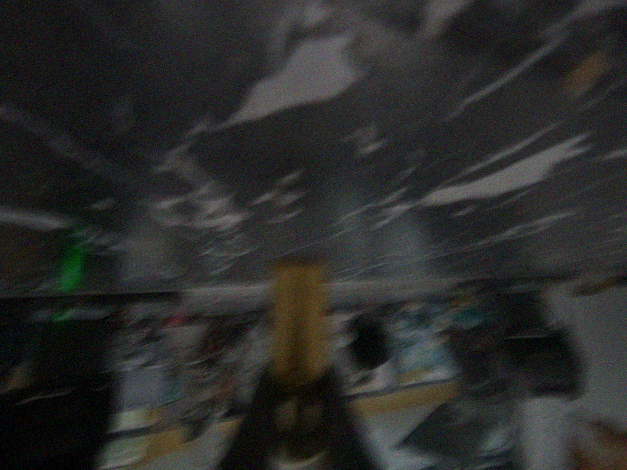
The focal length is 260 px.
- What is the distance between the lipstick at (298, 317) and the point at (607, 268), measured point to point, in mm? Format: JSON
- {"value_mm": 535}
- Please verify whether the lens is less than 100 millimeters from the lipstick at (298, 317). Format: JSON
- {"value": true}
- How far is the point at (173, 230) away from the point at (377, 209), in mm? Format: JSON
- {"value_mm": 79}
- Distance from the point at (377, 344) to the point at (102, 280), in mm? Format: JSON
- {"value_mm": 2479}
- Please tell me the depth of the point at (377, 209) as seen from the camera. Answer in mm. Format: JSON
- {"value_mm": 99}
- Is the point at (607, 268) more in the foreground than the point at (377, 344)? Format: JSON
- {"value": true}
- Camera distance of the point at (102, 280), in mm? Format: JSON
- {"value_mm": 189}
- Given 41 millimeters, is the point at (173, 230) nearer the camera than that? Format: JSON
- {"value": false}
